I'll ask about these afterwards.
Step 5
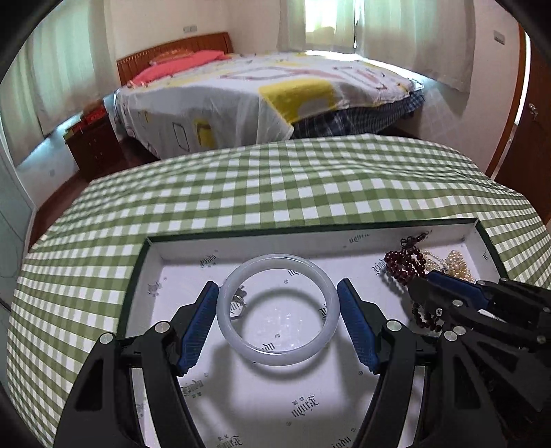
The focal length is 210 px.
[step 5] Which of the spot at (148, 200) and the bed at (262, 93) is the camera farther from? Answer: The bed at (262, 93)
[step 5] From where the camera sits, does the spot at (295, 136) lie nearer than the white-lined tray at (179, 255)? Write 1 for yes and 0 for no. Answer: 0
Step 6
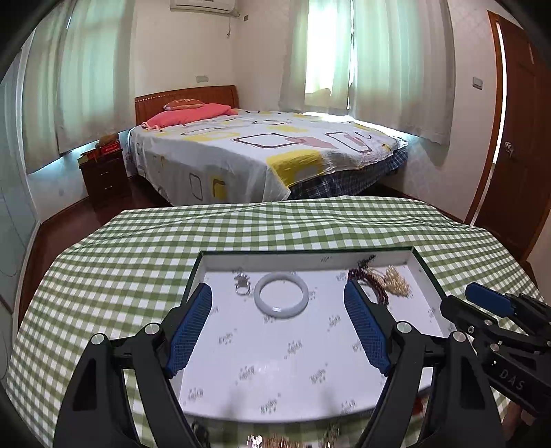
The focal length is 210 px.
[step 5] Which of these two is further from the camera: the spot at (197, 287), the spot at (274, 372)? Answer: The spot at (197, 287)
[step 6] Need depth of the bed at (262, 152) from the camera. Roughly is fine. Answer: Approx. 58 centimeters
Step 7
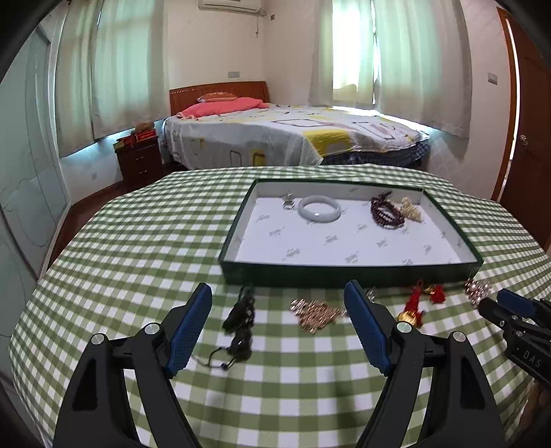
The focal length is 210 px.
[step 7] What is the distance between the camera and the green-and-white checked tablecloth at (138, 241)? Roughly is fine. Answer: Approx. 28 centimeters
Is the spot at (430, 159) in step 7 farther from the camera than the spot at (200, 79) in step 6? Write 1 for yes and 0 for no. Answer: 0
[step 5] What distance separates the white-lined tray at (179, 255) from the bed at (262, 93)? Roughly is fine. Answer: Approx. 32 centimeters
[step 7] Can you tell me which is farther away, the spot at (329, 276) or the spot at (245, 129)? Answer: The spot at (245, 129)
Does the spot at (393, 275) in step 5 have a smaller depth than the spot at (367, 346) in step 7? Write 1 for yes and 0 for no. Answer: 0
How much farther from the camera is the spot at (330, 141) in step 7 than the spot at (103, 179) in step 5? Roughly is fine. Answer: 30 centimeters
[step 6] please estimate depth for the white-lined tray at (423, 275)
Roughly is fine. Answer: Approx. 26 centimeters
